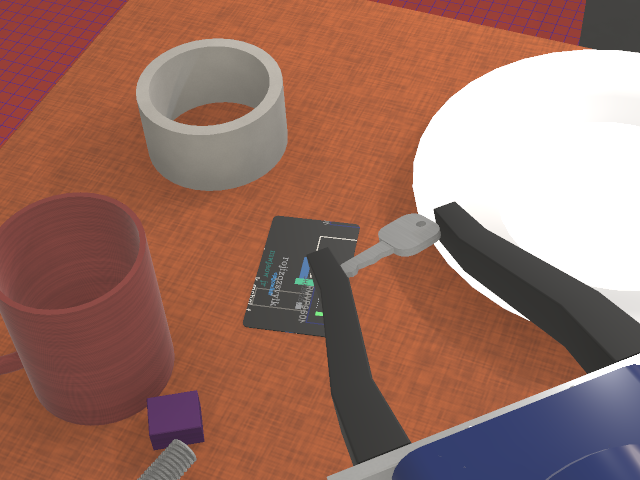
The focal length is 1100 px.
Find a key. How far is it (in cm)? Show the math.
Location: (397, 241)
Edge pixels: (342, 268), (434, 222)
Apparent size = √((434 − 342)² + (268 − 222)²) = 103 px
Actual size ≈ 4.2 cm
Distance from the camera = focal length × actual size ÷ apparent size = 1100 × 4.2 ÷ 103 = 44.9 cm
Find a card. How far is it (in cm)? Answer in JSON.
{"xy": [290, 277], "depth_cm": 64.0}
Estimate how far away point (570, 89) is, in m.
0.720
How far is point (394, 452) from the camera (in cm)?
31.9
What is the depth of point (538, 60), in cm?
72.7
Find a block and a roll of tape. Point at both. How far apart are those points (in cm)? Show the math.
Block: at (175, 419), depth ≈ 56.2 cm
Roll of tape: at (209, 83), depth ≈ 73.3 cm
Offset across the image ≈ 19.7 cm
Depth offset = 73.3 − 56.2 = 17.1 cm
Total distance = √(offset across the image² + depth offset²) = √(19.7² + 17.1²) = 26.1 cm
